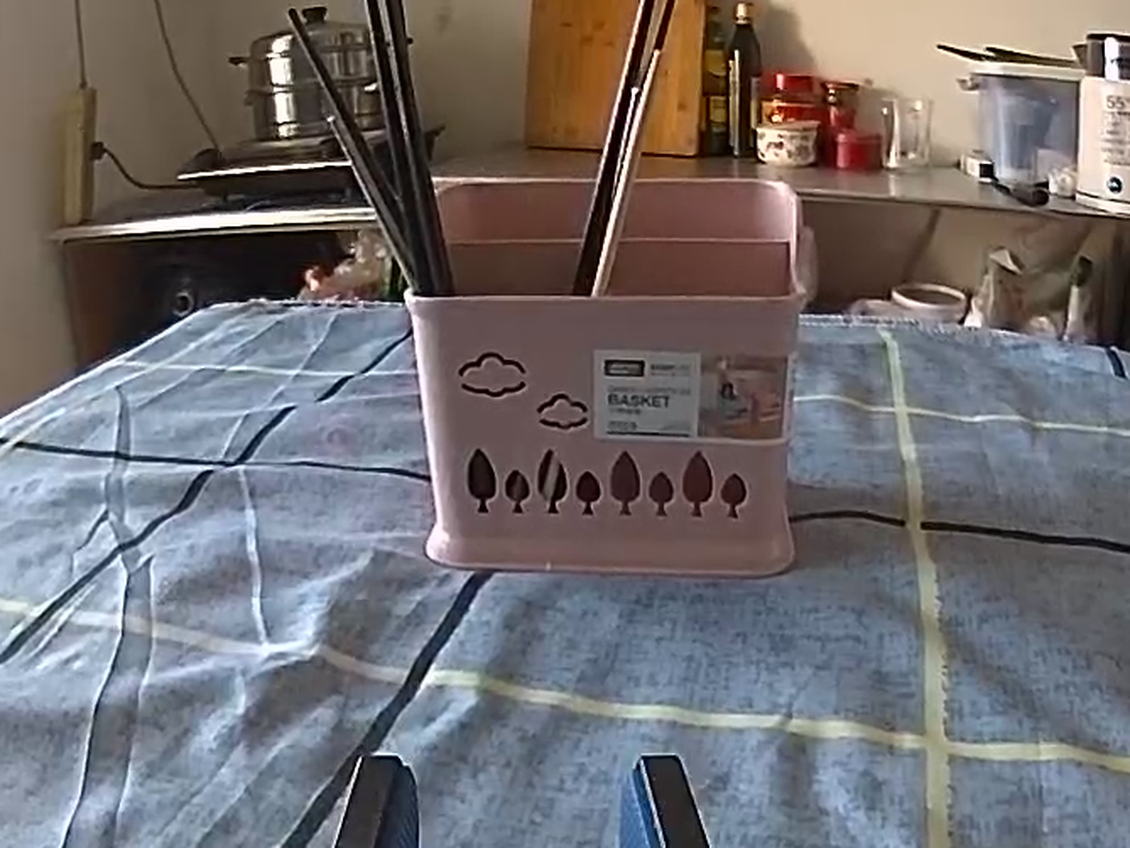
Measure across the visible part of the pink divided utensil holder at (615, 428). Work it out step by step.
Actual size ≈ 13.7 cm
Opposite edges: (419, 378), (789, 378)
Apparent size = 789 - 419 = 370 px
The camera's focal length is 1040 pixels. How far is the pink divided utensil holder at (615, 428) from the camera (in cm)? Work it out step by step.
Depth = focal length * actual size / apparent size = 1040 * 13.7 / 370 = 38.5 cm
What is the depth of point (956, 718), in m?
0.30
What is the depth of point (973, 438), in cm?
50.8
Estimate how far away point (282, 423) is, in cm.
55.7
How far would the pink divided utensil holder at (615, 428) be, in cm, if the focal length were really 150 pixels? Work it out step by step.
Depth = focal length * actual size / apparent size = 150 * 13.7 / 370 = 5.6 cm
